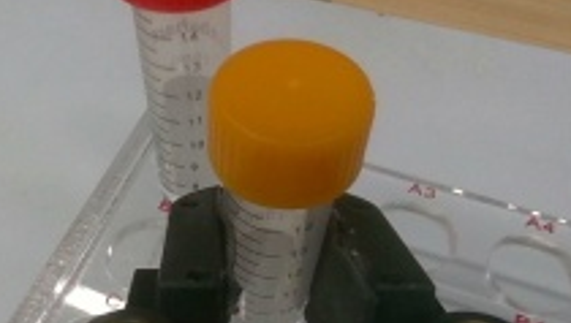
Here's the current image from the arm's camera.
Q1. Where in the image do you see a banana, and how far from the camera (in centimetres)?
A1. I can't see the banana here.

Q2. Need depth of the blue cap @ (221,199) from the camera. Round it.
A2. I don't see the blue cap anywhere in the frame.

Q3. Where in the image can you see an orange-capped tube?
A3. (286,202)

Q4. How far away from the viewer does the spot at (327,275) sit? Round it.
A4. 9 centimetres

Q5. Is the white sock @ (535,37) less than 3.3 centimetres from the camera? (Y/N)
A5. I can't answer that: there isn't a white sock in the photo.

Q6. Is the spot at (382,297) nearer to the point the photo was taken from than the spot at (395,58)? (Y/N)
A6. Y

